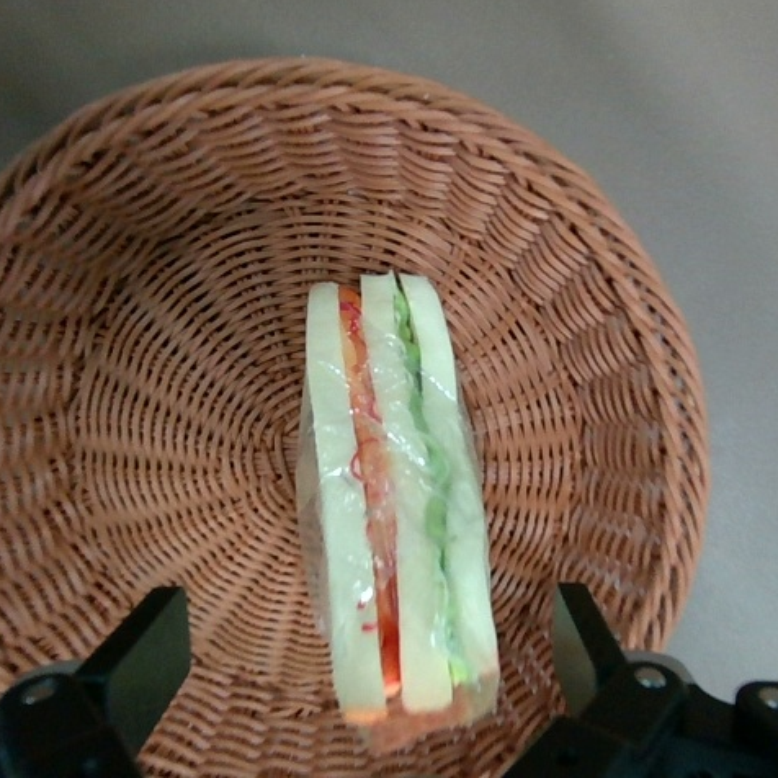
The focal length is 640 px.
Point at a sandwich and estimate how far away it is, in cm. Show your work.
Position in the image: (397, 504)
Opposite edges: (318, 522), (481, 494)
Size in pixels = sqrt((481 - 318)**2 + (522 - 494)**2) = 165 px
True size ~ 4.8 cm
Distance = focal length * true size / size in pixels = 640 * 4.8 / 165 = 18.6 cm
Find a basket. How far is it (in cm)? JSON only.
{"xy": [118, 288], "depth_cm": 25.6}
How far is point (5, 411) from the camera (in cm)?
24.5
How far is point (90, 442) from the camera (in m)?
0.266
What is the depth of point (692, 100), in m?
0.268
